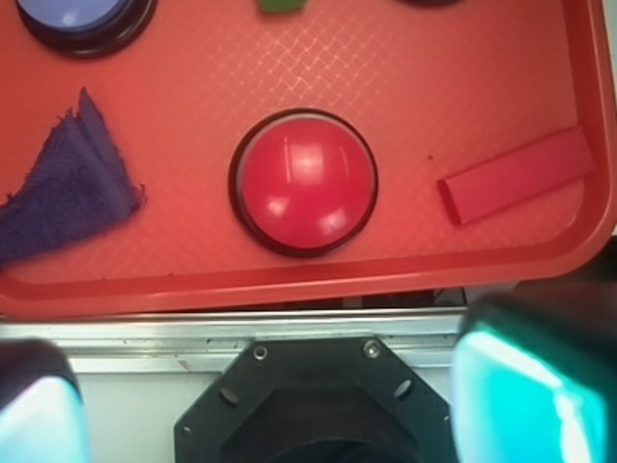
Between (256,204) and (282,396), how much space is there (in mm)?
97

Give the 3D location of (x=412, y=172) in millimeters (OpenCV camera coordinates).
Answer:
(61, -35, 306)

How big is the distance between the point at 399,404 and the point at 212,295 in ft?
0.373

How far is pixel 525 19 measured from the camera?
1.022 ft

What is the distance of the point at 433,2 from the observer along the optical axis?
0.989 ft

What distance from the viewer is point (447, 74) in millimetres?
307

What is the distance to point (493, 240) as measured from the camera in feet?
1.019

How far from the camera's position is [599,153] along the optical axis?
1.016ft

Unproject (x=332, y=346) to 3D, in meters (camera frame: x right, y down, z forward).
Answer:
(0.013, 0.060, 0.275)

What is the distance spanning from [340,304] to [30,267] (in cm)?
18.1

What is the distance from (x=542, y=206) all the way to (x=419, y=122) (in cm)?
9.0

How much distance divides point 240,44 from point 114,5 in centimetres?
7.4

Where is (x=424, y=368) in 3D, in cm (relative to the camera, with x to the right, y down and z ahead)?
(6.5, 7.7, 29.8)

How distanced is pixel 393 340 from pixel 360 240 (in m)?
0.059

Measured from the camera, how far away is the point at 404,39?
304 mm

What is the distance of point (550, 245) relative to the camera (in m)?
0.312

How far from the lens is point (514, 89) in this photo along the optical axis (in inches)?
12.26

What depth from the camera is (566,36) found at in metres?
0.314
